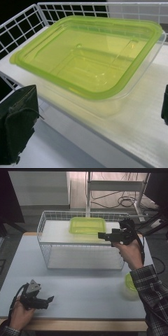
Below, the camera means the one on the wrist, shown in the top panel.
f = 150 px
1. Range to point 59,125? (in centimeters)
38.6 centimeters
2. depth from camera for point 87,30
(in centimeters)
20.6 centimeters
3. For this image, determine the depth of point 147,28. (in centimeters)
15.3 centimeters
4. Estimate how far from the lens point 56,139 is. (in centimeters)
38.1 centimeters
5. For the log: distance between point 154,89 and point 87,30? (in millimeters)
114 millimeters
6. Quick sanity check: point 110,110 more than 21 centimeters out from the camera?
no
